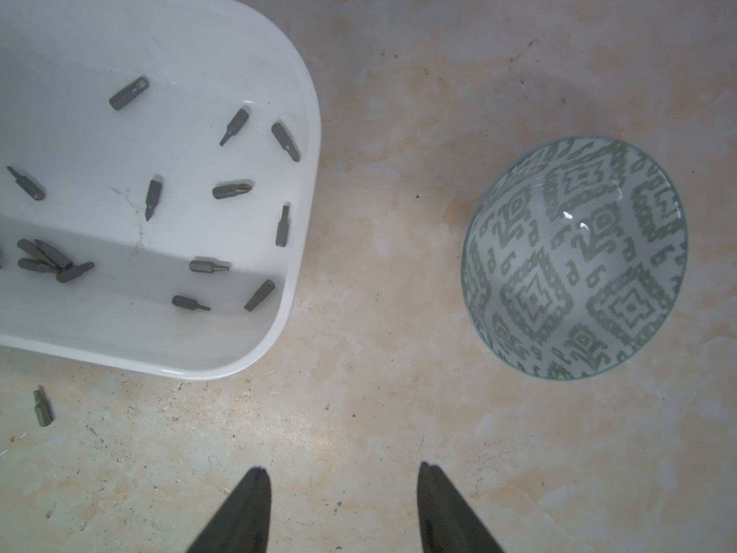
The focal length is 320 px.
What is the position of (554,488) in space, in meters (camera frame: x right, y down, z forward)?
(0.145, 0.156, 0.254)

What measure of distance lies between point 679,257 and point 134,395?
1.142 feet

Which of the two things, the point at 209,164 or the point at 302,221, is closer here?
the point at 302,221

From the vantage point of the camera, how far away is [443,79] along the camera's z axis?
8.34 inches

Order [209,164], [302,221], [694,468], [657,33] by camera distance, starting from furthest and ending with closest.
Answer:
1. [694,468]
2. [657,33]
3. [209,164]
4. [302,221]

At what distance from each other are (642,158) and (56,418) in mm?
398

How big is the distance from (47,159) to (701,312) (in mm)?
461

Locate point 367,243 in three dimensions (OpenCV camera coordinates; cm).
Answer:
(-0.2, -2.1, 21.9)

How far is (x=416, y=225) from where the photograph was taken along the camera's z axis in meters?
0.22

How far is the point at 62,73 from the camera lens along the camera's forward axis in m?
0.18

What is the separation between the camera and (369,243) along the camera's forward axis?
219mm

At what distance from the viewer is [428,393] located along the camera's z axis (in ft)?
0.77

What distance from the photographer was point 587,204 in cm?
20.6

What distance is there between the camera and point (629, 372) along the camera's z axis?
0.25 m

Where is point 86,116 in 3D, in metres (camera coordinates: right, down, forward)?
(-0.178, -0.094, 0.189)

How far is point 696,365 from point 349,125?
0.996 feet

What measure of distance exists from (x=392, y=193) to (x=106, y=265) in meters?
0.20

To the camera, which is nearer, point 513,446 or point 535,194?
point 535,194

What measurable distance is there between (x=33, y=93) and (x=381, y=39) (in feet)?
0.72

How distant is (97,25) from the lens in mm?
159

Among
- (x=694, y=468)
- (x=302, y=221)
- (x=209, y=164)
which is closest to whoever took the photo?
(x=302, y=221)

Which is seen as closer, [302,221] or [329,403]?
[302,221]

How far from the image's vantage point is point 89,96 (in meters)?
0.19
